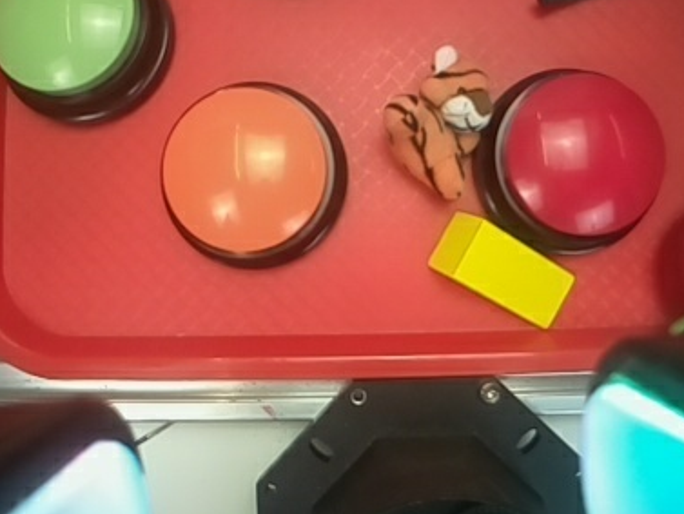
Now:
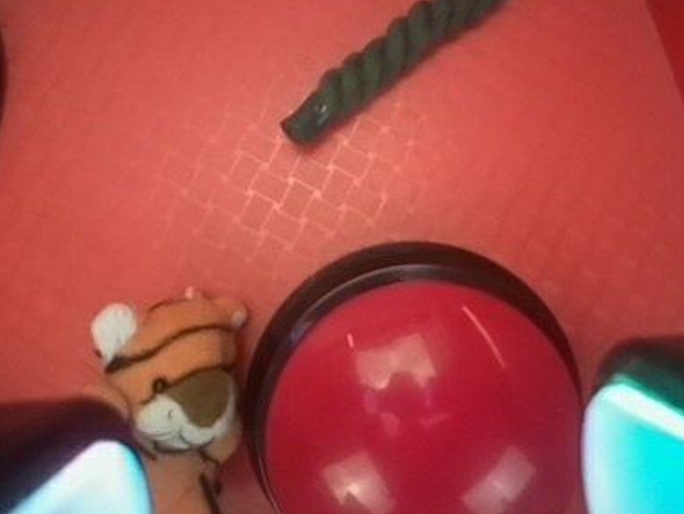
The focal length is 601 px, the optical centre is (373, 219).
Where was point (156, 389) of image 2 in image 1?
[459, 91]
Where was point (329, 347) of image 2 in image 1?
[553, 93]
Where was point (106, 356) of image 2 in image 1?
[437, 70]
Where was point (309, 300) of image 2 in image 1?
[537, 79]
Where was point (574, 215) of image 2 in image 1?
[673, 92]
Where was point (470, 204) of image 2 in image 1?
[620, 69]
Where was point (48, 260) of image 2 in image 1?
[383, 32]
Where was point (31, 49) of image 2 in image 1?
out of view
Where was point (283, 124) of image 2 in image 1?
out of view
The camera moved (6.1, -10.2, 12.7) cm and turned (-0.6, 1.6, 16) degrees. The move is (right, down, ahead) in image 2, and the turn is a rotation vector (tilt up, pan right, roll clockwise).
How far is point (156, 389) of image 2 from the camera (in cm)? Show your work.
Same point in image 1: (459, 91)
Lens distortion: small
With the camera's turn undone = (459, 91) rotated by (0.6, -1.6, -16) degrees = (403, 68)
Shift in y = 68 - 389 = -321 px
Pixels from centre = 68 - 219 = -151 px
Depth = (focal length * move down - pixels from centre * move ahead) / shift = (601 * (-10.2) - (-151) * 12.7) / (-321) = (-6130.2 - (-1917.7)) / (-321) = -4212.5 / (-321) = 13.1 cm
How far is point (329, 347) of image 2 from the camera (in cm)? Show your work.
Same point in image 1: (553, 93)
Lens distortion: small
With the camera's turn undone = (553, 93) rotated by (0.6, -1.6, -16) degrees = (493, 45)
Shift in y = 45 - 347 = -302 px
Pixels from centre = 45 - 219 = -174 px
Depth = (focal length * move down - pixels from centre * move ahead) / shift = (601 * (-10.2) - (-174) * 12.7) / (-302) = (-6130.2 - (-2209.8)) / (-302) = -3920.4 / (-302) = 13.0 cm
